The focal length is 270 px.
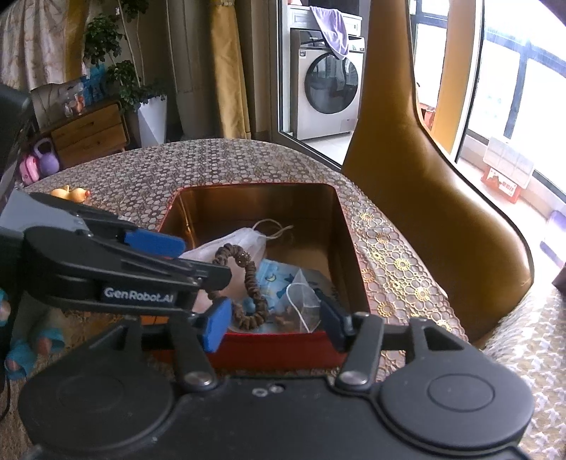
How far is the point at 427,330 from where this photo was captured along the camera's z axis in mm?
86

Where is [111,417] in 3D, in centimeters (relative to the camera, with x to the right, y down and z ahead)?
(-3.8, 4.0, 4.1)

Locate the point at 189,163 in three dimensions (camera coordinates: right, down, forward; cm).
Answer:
(-16.8, -14.6, 46.1)

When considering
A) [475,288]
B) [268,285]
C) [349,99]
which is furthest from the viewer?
[349,99]

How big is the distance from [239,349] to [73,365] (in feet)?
0.395

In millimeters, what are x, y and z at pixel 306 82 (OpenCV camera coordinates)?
(178, -1021, 1462)

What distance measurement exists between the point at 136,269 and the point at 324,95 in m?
1.845

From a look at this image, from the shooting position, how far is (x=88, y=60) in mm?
1061

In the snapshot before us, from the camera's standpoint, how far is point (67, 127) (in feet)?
3.669

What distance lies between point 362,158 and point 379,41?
1.088 ft

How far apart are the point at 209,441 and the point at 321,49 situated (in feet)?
6.038

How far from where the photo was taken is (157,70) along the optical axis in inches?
53.59

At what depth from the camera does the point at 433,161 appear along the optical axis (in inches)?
20.04

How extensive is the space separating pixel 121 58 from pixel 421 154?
5.960ft

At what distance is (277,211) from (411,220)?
0.403 meters

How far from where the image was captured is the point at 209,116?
156.2 centimetres

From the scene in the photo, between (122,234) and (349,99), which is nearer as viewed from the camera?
(122,234)

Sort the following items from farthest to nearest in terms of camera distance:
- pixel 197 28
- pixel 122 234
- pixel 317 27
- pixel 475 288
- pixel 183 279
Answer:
pixel 317 27, pixel 197 28, pixel 475 288, pixel 122 234, pixel 183 279

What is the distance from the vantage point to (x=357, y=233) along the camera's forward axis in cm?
31.4

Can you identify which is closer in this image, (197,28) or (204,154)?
(204,154)

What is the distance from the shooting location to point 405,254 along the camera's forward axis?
283 mm

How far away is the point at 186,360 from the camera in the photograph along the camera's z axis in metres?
0.066

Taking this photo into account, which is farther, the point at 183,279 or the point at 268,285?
the point at 268,285
